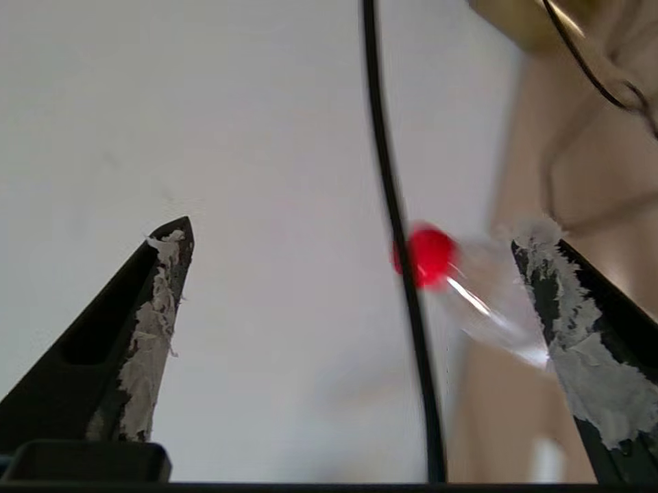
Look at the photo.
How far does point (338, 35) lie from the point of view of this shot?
about 19.8 inches
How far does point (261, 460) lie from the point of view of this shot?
about 15.2 inches
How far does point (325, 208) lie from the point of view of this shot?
about 18.0 inches
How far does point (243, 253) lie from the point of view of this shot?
about 16.4 inches
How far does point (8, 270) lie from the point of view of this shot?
about 13.4 inches
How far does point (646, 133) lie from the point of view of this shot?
about 15.3 inches
